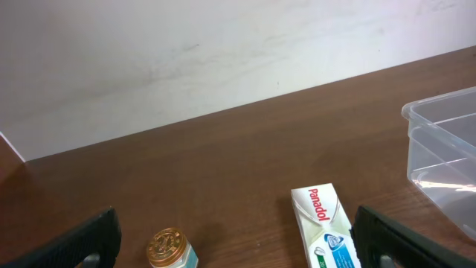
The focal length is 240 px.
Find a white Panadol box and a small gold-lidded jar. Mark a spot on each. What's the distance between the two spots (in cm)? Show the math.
White Panadol box: at (326, 237), depth ~ 23.3 cm
Small gold-lidded jar: at (170, 249), depth ~ 23.4 cm
Offset in the image plane ~ 15.2 cm
Depth offset = 23.4 - 23.3 = 0.1 cm
Total distance = sqrt(offset in the image plane**2 + depth offset**2) = sqrt(15.2**2 + 0.1**2) = 15.2 cm
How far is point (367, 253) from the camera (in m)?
0.085
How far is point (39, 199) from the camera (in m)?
0.469
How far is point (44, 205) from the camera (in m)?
0.449
